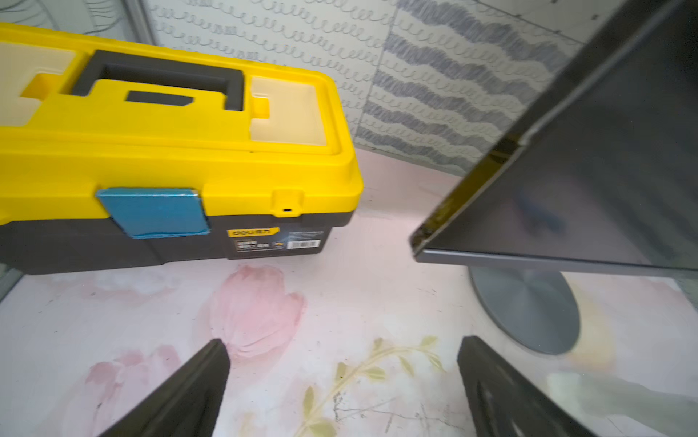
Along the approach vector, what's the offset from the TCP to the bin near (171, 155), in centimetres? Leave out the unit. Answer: 11.7
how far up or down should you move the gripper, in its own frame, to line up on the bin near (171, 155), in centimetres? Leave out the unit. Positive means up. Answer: 4.2
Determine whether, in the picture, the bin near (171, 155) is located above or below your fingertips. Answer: above
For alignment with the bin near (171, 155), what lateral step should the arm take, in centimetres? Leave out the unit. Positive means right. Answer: -12.8
